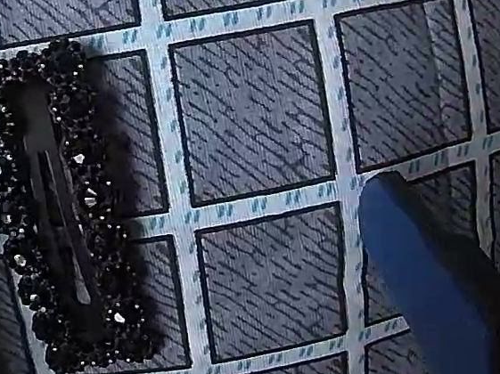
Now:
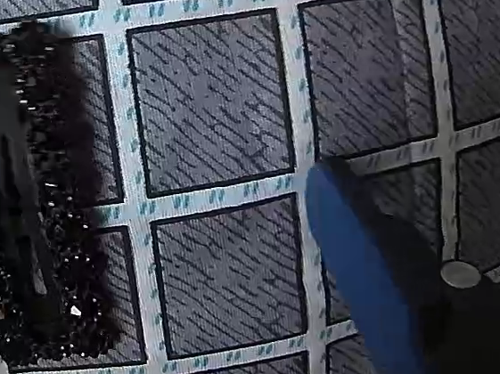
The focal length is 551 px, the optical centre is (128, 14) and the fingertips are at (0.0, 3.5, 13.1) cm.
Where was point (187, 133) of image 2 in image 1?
[229, 143]
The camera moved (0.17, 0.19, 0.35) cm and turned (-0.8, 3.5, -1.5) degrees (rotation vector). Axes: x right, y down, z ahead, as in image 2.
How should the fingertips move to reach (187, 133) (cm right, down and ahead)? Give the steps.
Same point in image 1: (229, 143)
Lens distortion: small
Corrected for the turn = (229, 143) rotated by (0.8, -3.5, 1.5) degrees = (191, 136)
Parallax in x = 191 - 187 = 4 px, too small to triangulate
Depth by eye: about 12.2 cm
Right of the camera = (x - centre x) * depth / focal length = (187 - 128) * 12.2 / 551 = 1.3 cm
Down from the camera = (y - centre y) * depth / focal length = (133 - 14) * 12.2 / 551 = 2.6 cm
Offset = (right, down, depth) - fingertips = (1.3, 2.6, 12.2) - (0.0, 3.5, 13.1) = (1.3, -0.9, -0.9) cm
Between the fingers? maybe
